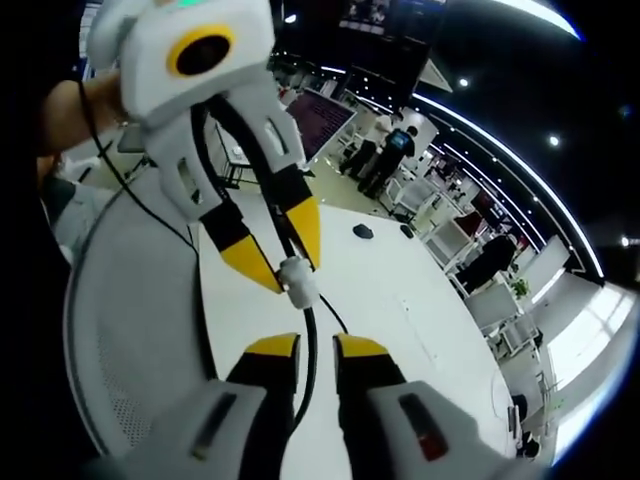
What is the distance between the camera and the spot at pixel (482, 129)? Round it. 2.95 metres
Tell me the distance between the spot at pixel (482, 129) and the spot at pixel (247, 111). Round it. 5.04 metres
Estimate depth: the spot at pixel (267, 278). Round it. 0.12 metres
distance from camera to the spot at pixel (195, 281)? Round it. 0.37 metres
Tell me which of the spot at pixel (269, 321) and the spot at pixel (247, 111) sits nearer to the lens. the spot at pixel (247, 111)
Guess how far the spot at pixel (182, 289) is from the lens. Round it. 0.34 metres
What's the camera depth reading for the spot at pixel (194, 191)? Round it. 0.09 metres
